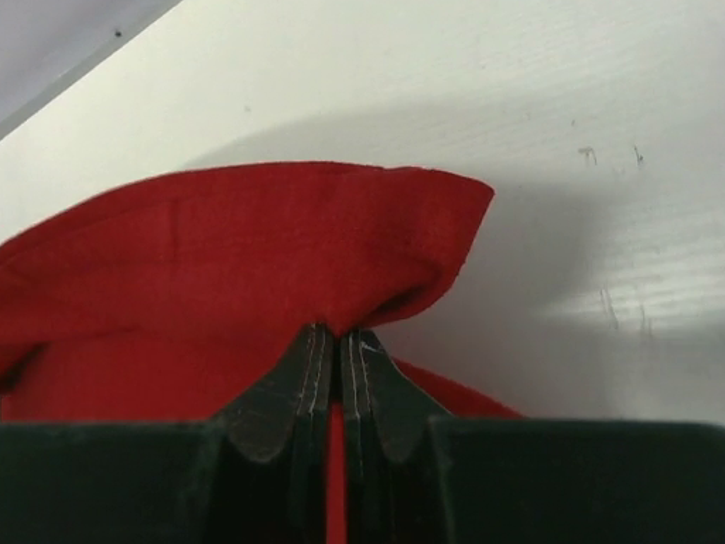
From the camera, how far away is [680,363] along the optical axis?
0.17 meters

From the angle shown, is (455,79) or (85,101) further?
(85,101)

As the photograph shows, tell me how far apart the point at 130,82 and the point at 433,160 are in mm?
249

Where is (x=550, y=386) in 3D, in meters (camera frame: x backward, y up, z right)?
(-0.194, -0.039, 0.064)

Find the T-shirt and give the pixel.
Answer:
(218, 229)

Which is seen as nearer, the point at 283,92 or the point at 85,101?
the point at 283,92

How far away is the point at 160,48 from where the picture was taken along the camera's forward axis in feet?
1.14

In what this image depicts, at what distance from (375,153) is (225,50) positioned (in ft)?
0.42

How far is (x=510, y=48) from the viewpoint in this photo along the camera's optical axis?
20.6 centimetres

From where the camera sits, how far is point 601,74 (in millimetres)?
187

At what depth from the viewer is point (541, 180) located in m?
0.20

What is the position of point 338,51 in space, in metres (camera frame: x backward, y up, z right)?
(-0.256, 0.103, -0.011)

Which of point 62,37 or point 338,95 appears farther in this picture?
point 62,37

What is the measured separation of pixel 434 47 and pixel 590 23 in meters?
0.06

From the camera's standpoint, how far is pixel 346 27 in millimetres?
254

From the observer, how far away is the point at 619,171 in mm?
183

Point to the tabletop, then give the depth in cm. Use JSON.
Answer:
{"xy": [598, 81], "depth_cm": 18.7}

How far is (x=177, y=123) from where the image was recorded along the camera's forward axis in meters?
0.33

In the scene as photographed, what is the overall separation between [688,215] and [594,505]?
0.549ft
